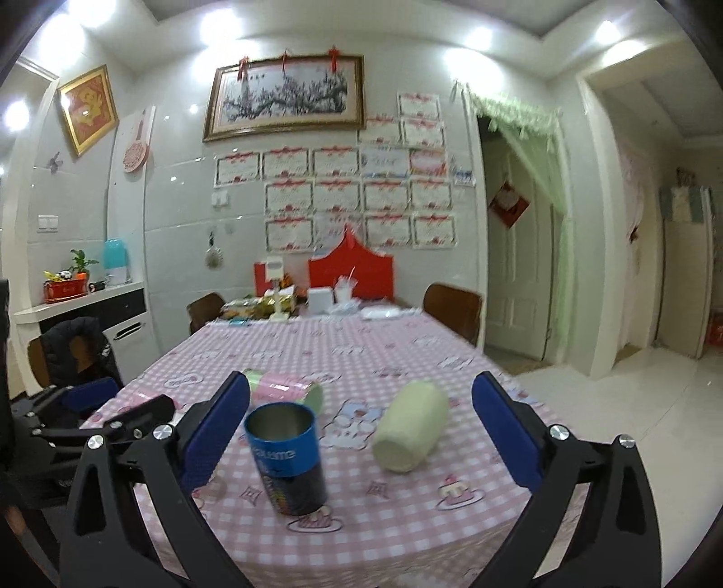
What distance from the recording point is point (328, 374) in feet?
1.83

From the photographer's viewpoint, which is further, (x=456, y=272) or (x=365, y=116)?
(x=456, y=272)

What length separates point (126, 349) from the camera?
111.0cm

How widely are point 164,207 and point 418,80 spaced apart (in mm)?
1753

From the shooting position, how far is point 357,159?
1422 millimetres

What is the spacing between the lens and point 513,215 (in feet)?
6.83

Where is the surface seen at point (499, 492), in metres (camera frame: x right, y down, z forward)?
(0.153, 0.215, 0.221)

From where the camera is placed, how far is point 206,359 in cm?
61.9

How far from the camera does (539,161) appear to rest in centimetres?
152.0

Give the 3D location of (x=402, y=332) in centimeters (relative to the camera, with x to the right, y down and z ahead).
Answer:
(12.6, 10.7, 82.0)

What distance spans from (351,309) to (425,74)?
1590mm

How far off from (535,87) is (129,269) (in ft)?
10.63

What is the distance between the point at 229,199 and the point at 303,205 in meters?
0.42

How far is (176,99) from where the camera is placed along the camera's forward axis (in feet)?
3.84

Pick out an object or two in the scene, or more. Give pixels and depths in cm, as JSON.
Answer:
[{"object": "pale green cup", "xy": [414, 425], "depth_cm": 28.0}, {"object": "blue cup", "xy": [288, 457], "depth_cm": 19.6}]

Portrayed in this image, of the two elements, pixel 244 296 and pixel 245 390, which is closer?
pixel 245 390

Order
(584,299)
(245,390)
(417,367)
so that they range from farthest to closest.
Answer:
(584,299), (417,367), (245,390)

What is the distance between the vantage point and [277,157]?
1.36 meters
